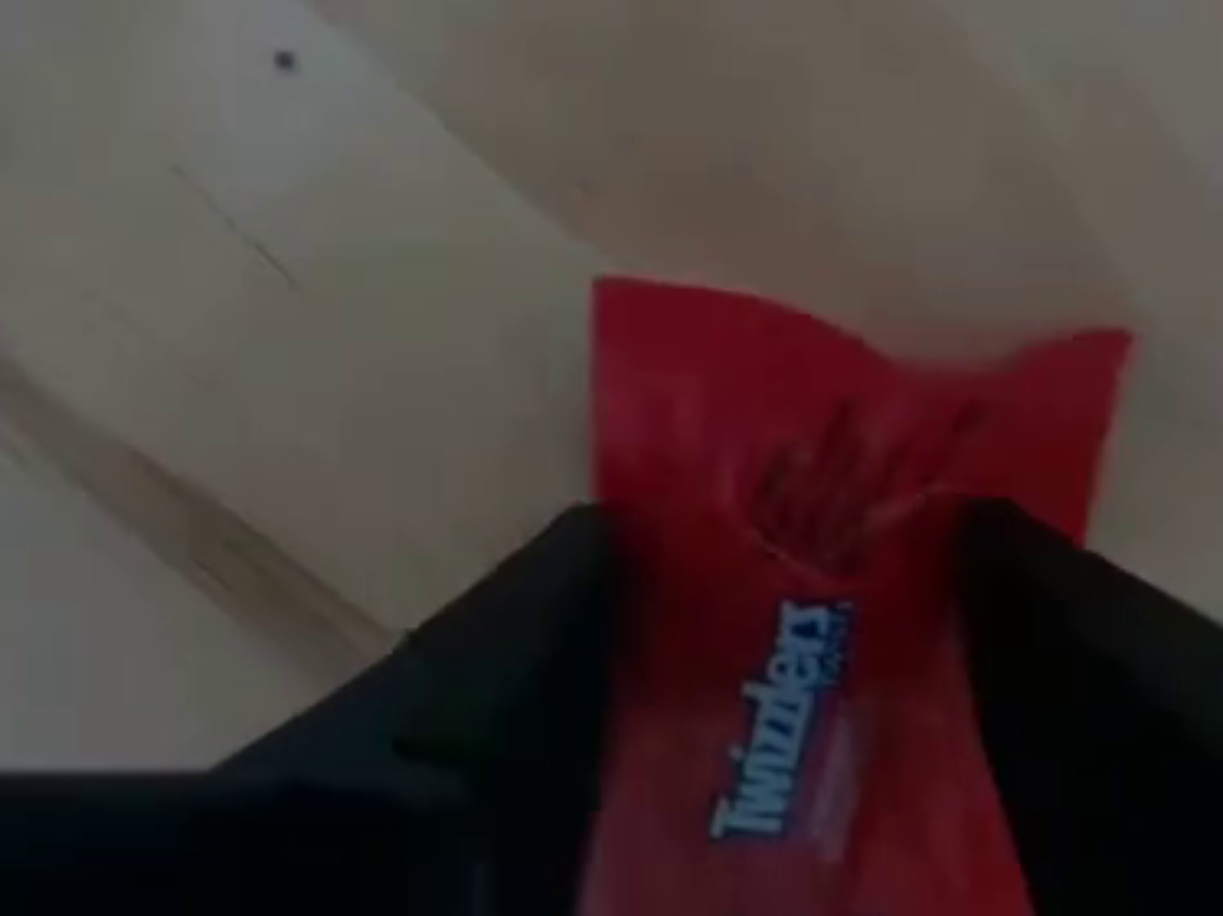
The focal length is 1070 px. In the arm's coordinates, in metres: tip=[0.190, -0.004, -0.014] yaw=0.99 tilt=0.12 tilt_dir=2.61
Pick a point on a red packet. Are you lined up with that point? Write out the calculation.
Red packet: pixel (688, 587)
Where the gripper would land: (766, 542)
Offset right in the picture: about -0.008 m
Offset up in the picture: about 0.001 m
Picture right, in the arm's axes = (cos(yaw), sin(yaw)) = (cos(0.99), sin(0.99)) = (0.549, 0.836)
Picture up, in the arm's axes = (-sin(yaw), cos(yaw)) = (-0.836, 0.549)
Move = offset right * picture right + offset up * picture up = -0.008 * (0.549, 0.836) + 0.001 * (-0.836, 0.549) = (-0.005, -0.006) m
Goal = tip + move = (0.190, -0.004) + (-0.005, -0.006) = (0.185, -0.010) m
Distance to move = sqrt((-0.005)^2 + (-0.006)^2) = 0.008 m
Lined up (within 0.02 m)? 0.008 < 0.02, so yes
